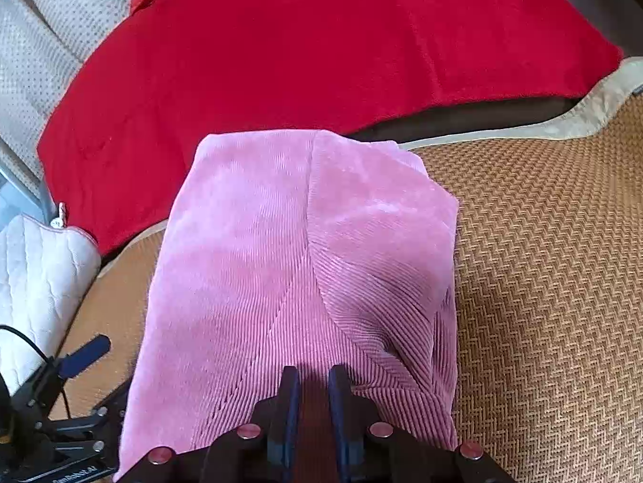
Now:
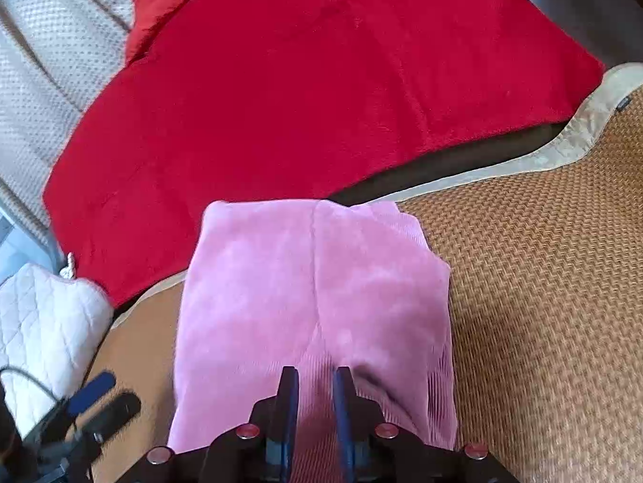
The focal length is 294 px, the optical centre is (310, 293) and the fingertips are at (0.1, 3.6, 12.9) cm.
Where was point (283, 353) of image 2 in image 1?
[270, 279]
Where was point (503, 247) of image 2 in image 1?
[510, 200]
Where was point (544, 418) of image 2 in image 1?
[543, 390]
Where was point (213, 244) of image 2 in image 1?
[203, 171]
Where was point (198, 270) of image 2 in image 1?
[185, 198]
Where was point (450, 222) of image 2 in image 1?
[454, 172]
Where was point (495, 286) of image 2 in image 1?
[501, 234]
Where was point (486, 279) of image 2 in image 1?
[492, 227]
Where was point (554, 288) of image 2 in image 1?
[562, 244]
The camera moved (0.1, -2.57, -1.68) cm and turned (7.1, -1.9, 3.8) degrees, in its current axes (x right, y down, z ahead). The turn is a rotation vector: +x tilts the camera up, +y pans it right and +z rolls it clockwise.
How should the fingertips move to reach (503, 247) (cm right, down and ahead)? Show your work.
Same point in image 1: (510, 200)
Lens distortion: too large to triangulate
Depth by eye: about 22.1 cm
Right of the camera: about 17.5 cm
Down from the camera: about -4.1 cm
From the fingertips = (right, down, depth) - fingertips = (17.5, -4.1, 22.1) - (0.1, 3.6, 12.9) = (17.4, -7.7, 9.2) cm
If I closed now, would that point be between the fingertips? no
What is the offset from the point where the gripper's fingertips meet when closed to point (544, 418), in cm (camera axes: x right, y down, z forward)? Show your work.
Same point in image 1: (543, 390)
Lens distortion: too large to triangulate
Depth by eye: about 12.9 cm
Right of the camera: about 14.9 cm
Down from the camera: about 8.0 cm
From the fingertips = (right, down, depth) - fingertips = (14.9, 8.0, 12.9) - (0.1, 3.6, 12.9) = (14.8, 4.4, 0.0) cm
If I closed now, would that point be between the fingertips? no
